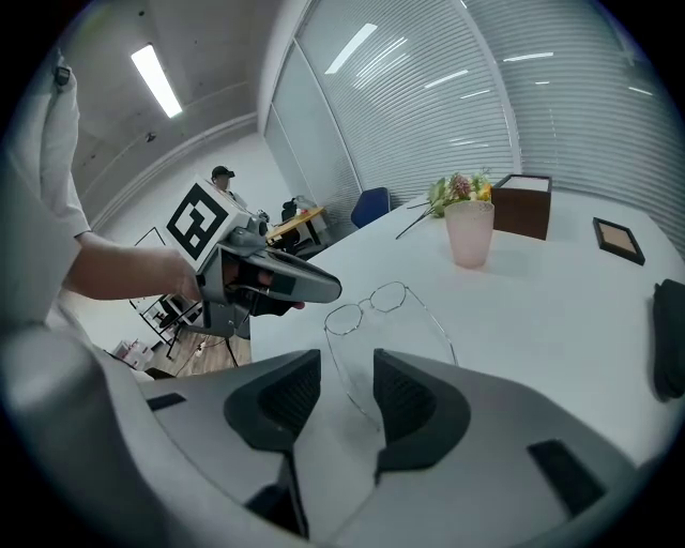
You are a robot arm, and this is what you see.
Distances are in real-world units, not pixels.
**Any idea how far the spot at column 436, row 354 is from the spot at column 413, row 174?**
39.2 in

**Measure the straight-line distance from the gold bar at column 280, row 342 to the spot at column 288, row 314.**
not visible

